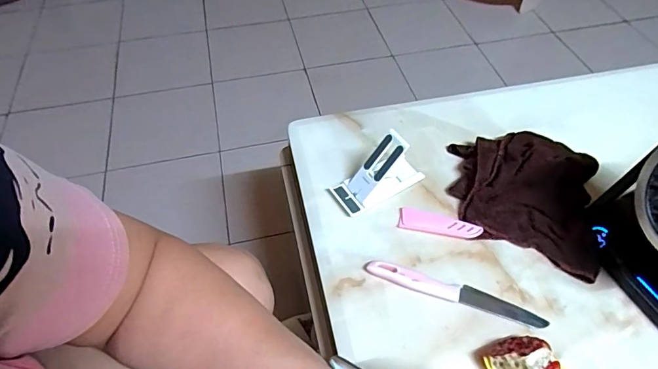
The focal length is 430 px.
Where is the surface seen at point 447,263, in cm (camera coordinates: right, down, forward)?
(13.7, 9.1, 49.1)

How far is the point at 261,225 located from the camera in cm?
100.9

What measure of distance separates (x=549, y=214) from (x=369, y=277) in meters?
0.233

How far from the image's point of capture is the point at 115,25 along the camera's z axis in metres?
1.475

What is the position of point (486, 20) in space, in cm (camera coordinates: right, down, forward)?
(61.0, -63.6, 165.1)

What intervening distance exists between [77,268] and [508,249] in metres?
0.439

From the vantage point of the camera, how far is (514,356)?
0.393 metres

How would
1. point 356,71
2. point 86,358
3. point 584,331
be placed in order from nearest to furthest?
point 86,358 → point 584,331 → point 356,71

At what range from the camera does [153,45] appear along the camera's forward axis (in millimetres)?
1432

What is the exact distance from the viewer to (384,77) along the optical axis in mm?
1488

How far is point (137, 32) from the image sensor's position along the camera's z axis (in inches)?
56.48

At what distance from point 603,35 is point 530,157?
134.4 centimetres

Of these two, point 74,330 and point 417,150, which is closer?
point 74,330

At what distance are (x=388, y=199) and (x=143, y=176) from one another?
32.25 inches

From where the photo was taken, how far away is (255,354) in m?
0.296

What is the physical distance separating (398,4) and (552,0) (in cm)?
67.7

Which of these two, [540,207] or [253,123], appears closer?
[540,207]

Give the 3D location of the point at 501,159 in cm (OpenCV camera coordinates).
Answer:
(21.9, -3.1, 54.4)

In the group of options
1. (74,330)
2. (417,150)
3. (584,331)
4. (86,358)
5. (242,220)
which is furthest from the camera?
(242,220)

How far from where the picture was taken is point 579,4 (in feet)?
5.876

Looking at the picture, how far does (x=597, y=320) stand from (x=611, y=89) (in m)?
0.422

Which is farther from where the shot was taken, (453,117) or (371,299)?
(453,117)

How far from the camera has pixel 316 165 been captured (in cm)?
57.2
